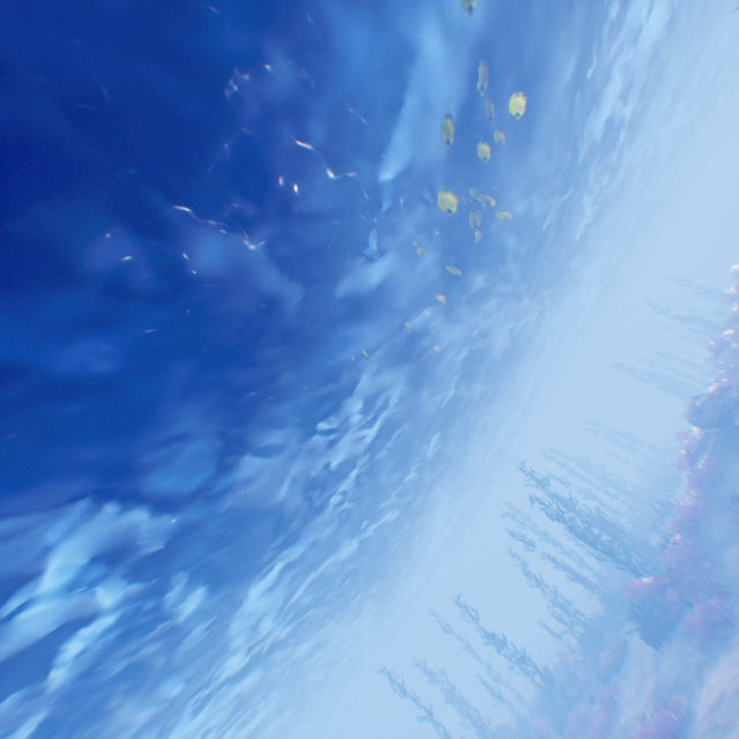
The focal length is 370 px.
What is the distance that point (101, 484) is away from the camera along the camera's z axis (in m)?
7.39

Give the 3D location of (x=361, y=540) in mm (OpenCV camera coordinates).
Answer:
(-437, 9992, 21531)

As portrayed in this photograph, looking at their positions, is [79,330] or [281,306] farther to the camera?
[281,306]

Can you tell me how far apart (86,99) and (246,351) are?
4.90m

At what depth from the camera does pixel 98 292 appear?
226 inches

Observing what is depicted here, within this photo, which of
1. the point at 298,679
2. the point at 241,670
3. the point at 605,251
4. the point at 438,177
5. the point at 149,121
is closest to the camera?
the point at 149,121

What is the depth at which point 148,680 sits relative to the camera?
1214 centimetres

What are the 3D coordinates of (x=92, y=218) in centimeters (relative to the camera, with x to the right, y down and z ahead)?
(-394, -214, 526)

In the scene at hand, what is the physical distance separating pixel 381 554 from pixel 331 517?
12.0 metres

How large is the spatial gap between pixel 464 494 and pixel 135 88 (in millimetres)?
41424

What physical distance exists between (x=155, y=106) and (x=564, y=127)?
15.5 meters

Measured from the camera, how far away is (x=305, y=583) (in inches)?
718

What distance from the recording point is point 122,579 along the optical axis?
9086 mm

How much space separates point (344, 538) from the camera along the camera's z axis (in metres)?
19.2

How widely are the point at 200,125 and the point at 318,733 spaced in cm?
6484

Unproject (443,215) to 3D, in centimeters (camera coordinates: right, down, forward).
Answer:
(233, -483, 1157)

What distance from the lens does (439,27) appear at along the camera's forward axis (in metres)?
8.00

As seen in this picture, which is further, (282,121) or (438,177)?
(438,177)

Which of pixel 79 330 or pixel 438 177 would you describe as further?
pixel 438 177

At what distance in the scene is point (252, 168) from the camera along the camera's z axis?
6.54 metres

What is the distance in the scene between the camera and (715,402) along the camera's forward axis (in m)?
15.2

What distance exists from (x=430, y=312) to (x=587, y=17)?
1067 cm

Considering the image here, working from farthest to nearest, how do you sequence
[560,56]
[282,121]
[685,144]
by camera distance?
1. [685,144]
2. [560,56]
3. [282,121]
